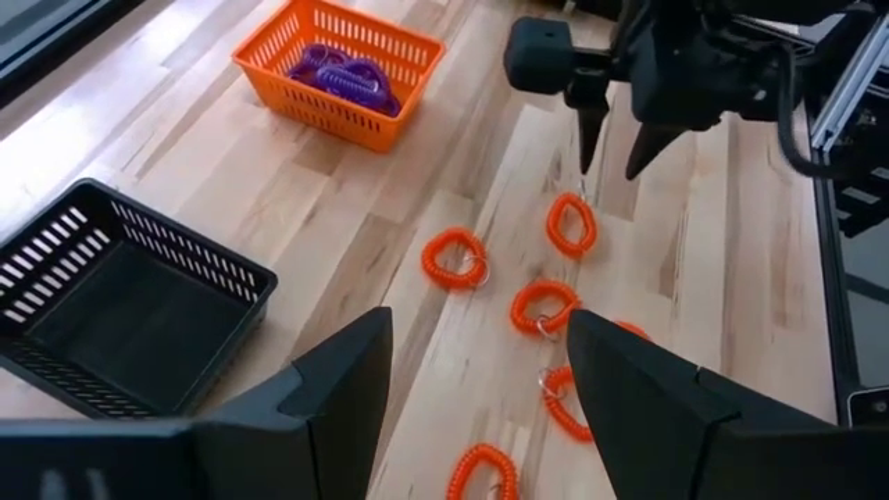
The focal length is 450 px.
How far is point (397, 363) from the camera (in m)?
0.322
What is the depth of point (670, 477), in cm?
6.8
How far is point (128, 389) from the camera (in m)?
0.285
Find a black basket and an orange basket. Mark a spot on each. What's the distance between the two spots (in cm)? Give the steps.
Black basket: at (134, 300), depth ≈ 31.4 cm
Orange basket: at (310, 21), depth ≈ 43.5 cm
Gap across the image ≈ 27.4 cm
Depth gap = 43.5 - 31.4 = 12.1 cm
Distance = √(gap across the image² + depth gap²) = √(27.4² + 12.1²) = 30.0 cm
